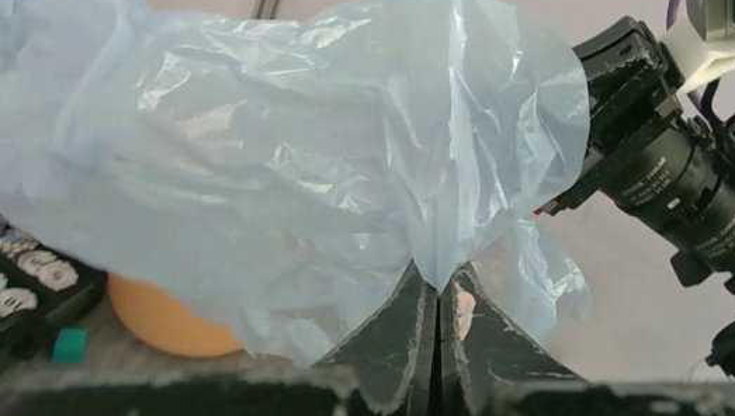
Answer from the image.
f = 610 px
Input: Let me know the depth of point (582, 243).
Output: About 841 mm from the camera.
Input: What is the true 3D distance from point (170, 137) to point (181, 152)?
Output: roughly 5 mm
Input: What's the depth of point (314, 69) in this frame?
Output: About 150 mm.
